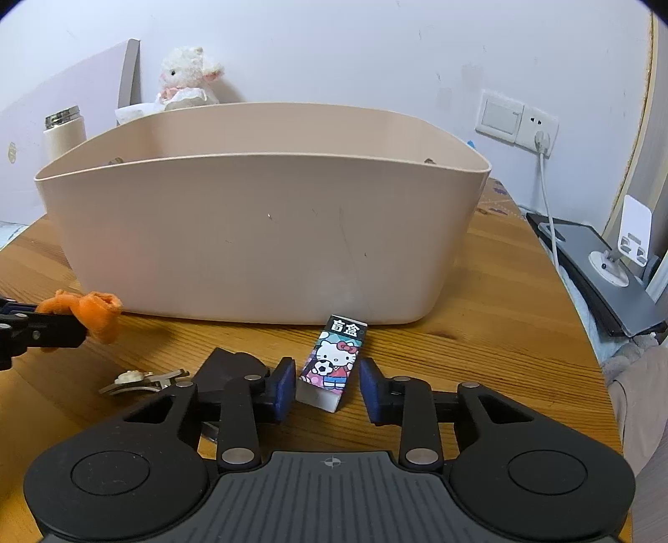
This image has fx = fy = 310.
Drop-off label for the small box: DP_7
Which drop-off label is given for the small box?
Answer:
DP_7
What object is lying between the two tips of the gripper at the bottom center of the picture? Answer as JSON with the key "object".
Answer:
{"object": "small Hello Kitty box"}
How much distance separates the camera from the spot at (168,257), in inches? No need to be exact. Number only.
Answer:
6
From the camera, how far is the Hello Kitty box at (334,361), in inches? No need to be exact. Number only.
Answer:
6
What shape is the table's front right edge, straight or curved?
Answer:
The table's edge on the right is curved.
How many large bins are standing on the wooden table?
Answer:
There is one large bin on the table.
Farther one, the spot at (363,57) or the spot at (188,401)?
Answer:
spot at (363,57)
